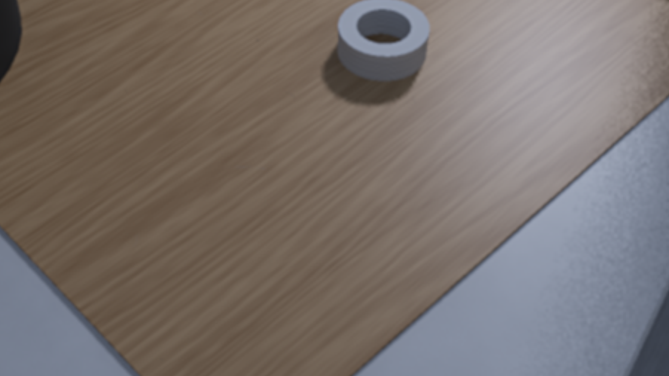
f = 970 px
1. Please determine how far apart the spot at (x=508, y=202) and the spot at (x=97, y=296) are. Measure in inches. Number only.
8.3
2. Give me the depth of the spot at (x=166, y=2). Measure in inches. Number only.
23.8
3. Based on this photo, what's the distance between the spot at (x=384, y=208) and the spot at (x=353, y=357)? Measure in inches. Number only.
3.5
